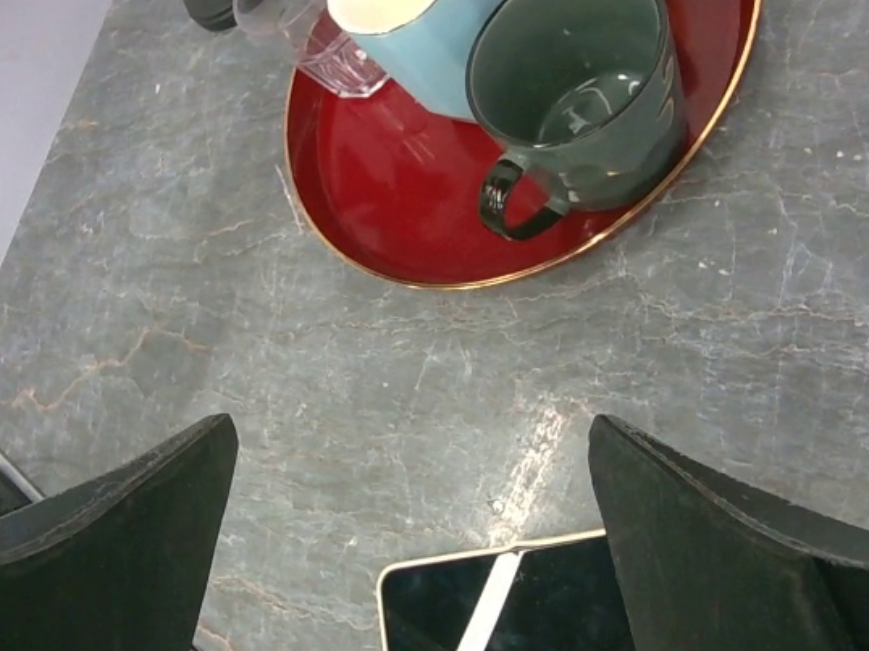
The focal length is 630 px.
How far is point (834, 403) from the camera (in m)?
0.273
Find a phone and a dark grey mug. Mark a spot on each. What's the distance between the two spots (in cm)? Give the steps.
Phone: pixel (512, 627), depth ~ 31.0 cm
Dark grey mug: pixel (574, 76), depth ~ 33.7 cm
Difference in the image plane ~ 28.6 cm
Depth difference = 33.7 - 31.0 = 2.7 cm
Distance = sqrt(difference in the image plane**2 + depth difference**2) = sqrt(28.6**2 + 2.7**2) = 28.7 cm
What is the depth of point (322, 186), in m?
0.444
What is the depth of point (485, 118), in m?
0.287
